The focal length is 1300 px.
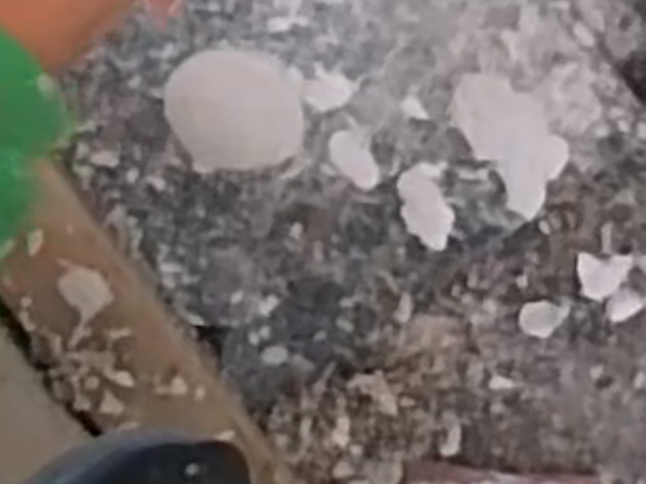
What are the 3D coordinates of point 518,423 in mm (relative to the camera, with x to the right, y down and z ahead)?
(118, 110, 808)

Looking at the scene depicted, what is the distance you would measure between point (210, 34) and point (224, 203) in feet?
0.315

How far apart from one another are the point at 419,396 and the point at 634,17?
25.6 cm

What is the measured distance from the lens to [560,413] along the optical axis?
0.806m

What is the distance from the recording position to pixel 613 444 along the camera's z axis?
31.99 inches

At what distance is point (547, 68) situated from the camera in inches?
28.16

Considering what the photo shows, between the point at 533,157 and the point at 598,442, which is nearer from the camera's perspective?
the point at 533,157

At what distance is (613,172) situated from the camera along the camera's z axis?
0.757 meters

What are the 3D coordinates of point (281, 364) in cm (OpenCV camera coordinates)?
(-2.4, 7.1, 75.8)

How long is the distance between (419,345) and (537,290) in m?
0.077

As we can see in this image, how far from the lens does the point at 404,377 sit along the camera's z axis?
2.618ft

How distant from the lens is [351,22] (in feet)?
2.354

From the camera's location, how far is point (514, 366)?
2.630 ft

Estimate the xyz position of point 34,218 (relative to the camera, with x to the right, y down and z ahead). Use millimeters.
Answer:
(-156, -12, 699)

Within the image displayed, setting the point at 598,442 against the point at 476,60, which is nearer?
the point at 476,60

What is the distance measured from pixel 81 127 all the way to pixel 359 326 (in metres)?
0.196

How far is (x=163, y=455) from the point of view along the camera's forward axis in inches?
20.09

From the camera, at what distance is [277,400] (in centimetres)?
78.9

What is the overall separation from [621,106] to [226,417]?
0.275m

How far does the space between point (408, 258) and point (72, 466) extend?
0.283 meters
